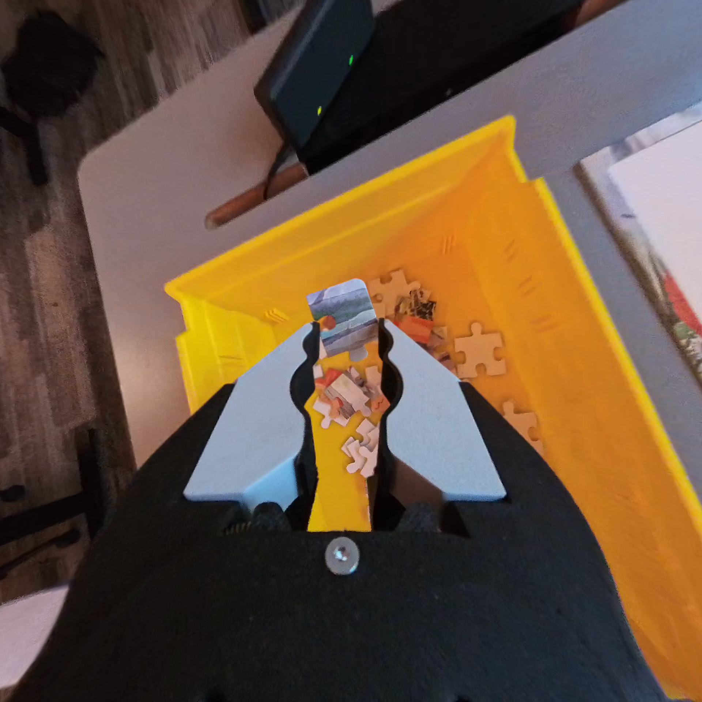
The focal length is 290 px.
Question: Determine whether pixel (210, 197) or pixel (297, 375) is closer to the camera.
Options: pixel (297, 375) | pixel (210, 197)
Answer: pixel (297, 375)

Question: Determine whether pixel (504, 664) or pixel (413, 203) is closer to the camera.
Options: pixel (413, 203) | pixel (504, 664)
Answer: pixel (504, 664)

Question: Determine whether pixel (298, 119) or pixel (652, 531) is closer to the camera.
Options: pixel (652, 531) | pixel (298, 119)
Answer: pixel (652, 531)

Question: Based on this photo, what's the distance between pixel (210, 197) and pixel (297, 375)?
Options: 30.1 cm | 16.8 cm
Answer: 30.1 cm

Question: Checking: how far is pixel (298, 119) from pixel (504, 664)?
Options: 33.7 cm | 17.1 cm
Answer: 33.7 cm

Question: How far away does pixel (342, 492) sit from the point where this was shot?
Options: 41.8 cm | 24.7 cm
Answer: 24.7 cm

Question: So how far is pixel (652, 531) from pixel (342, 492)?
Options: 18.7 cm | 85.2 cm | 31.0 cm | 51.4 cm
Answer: 18.7 cm

